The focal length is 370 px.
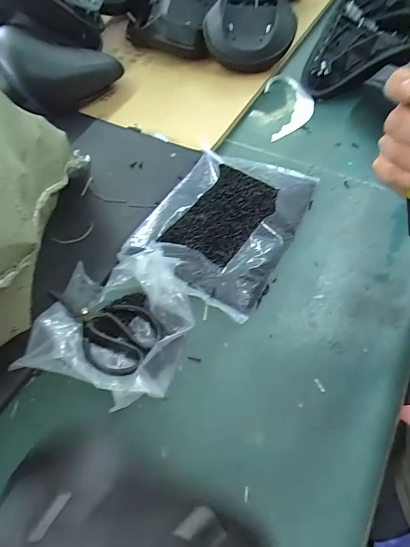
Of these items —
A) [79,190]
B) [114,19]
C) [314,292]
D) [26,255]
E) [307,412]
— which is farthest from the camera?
[114,19]

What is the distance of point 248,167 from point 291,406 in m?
0.40

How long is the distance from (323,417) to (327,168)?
43.6 cm

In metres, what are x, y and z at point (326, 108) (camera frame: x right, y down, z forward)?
(0.251, -0.341, 0.759)

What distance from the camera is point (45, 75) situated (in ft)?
2.43

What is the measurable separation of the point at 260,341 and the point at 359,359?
0.13m

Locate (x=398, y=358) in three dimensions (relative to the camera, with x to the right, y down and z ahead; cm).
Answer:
(25.1, 11.0, 47.3)

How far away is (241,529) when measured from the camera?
33.4cm

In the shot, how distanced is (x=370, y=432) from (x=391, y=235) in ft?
1.00

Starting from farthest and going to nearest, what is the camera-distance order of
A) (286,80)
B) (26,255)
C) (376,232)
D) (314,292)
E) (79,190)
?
(286,80) > (79,190) > (376,232) > (314,292) > (26,255)

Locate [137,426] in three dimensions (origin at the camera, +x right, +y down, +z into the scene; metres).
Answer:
(-0.082, 0.184, 0.442)

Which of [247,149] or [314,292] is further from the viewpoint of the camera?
[247,149]

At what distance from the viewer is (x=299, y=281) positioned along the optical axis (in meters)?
0.55

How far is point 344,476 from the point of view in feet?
1.40

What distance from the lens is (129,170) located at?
67.1 centimetres

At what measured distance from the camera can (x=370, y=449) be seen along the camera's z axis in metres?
0.44

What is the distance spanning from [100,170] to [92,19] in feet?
1.52

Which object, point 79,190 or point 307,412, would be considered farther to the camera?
point 79,190

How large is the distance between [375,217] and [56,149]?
51.3 cm

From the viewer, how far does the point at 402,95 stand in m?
0.25

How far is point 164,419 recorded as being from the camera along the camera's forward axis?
450 mm

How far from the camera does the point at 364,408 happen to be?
1.489 feet
